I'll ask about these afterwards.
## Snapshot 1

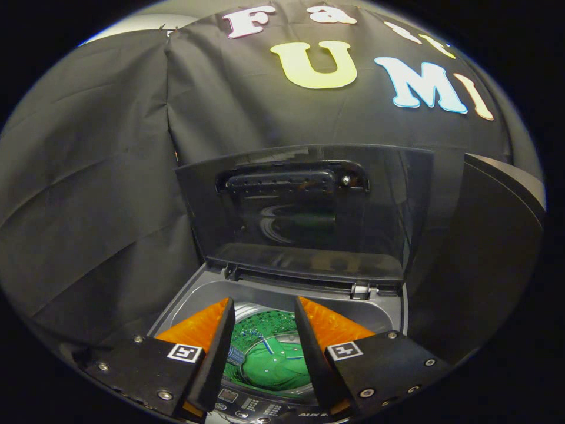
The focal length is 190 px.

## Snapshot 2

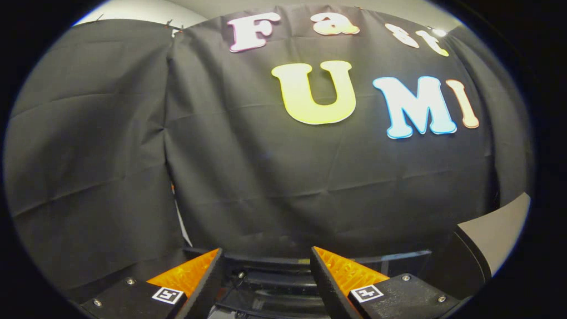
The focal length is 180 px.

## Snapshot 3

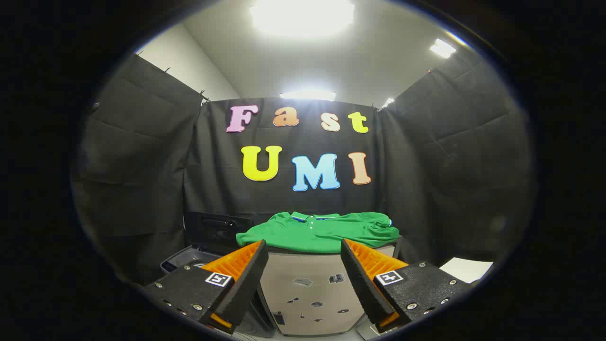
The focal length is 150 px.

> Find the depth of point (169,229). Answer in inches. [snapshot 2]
21
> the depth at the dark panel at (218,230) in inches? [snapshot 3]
22
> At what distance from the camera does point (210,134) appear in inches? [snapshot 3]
44
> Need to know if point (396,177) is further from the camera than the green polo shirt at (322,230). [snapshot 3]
yep
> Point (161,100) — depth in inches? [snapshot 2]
24
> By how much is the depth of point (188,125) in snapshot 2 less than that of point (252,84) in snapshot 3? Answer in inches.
68
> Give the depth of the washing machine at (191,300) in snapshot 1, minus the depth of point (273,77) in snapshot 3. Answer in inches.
-77
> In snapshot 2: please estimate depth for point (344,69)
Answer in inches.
26
